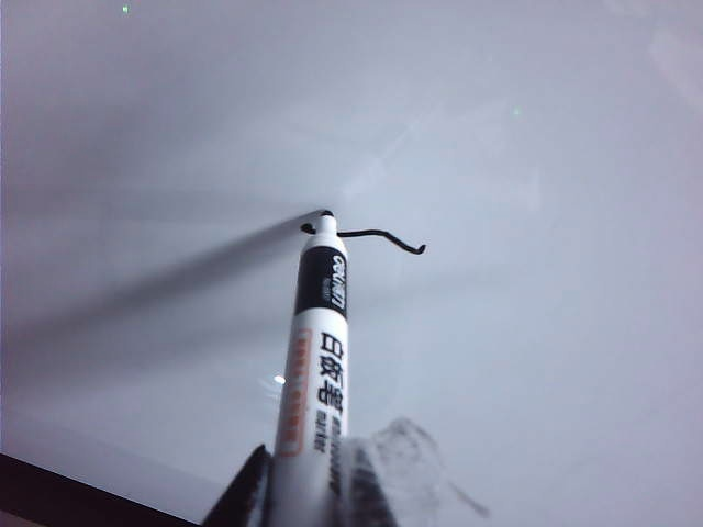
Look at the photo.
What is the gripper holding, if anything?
A whiteboard marker
The stroke at (x=379, y=235) — depth (millimeters)?
184 mm
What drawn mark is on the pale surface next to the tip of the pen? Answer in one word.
Line
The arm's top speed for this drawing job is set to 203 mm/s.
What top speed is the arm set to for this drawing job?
The arm's top speed is set to 203 mm/s.
What depth does the camera see the marker pen at (x=320, y=363) at (millimeters)?
113 mm
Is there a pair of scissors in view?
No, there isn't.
Would you say the spot at pixel (x=169, y=79) or the spot at pixel (x=28, y=142) is farther from the camera?
The spot at pixel (x=28, y=142)
